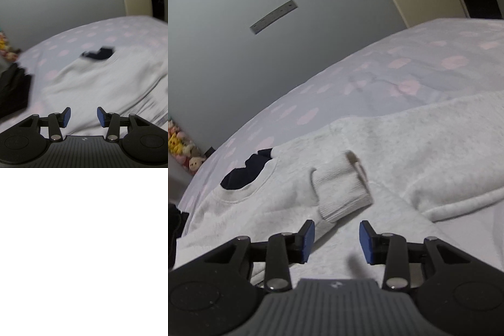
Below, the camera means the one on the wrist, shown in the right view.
quick q: the spot at pixel <269, 71> under 400 cm from the cam? Yes or no?
yes
How far does the camera sit from the spot at pixel <195, 45>? Use centimetres. Just the number.
124.2
How much distance separates the camera from the bedsheet located at <436, 64>? Use centimetres. Just the number.
40.7
